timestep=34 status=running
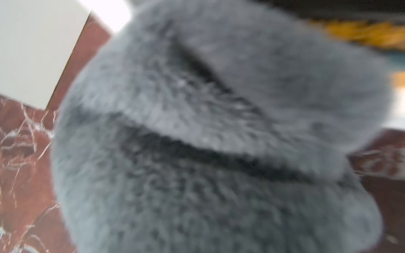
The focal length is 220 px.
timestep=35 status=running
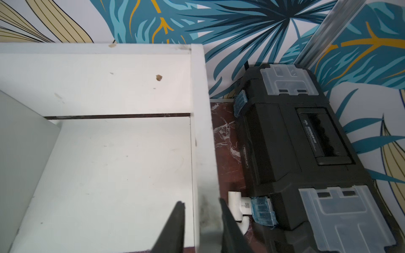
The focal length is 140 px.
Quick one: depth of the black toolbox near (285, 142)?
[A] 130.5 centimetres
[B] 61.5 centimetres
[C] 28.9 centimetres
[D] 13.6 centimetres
[C]
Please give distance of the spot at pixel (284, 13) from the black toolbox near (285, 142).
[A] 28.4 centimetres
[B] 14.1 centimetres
[A]
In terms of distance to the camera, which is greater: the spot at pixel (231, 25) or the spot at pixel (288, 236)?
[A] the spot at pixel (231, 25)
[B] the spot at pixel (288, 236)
[A]
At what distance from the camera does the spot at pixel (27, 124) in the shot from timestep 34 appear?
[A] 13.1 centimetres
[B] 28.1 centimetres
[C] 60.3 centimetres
[B]
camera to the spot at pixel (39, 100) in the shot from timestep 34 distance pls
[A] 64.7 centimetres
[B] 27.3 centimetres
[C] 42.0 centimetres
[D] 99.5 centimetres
[B]
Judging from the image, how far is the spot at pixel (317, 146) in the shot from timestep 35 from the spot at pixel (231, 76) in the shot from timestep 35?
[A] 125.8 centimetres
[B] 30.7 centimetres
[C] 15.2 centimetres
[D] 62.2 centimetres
[B]
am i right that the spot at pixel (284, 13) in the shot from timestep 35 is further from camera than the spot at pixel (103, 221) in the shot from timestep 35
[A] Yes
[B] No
[A]
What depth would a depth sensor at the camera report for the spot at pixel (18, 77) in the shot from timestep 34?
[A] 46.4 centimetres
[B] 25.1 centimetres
[B]
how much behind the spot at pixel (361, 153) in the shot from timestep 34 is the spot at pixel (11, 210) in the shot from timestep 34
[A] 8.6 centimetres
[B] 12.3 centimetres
[A]
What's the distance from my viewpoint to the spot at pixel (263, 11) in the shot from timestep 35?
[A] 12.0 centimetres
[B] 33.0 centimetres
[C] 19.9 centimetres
[B]
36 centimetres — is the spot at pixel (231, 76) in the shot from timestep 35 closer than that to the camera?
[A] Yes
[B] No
[B]
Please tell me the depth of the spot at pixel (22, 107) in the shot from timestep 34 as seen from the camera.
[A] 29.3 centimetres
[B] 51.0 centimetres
[A]
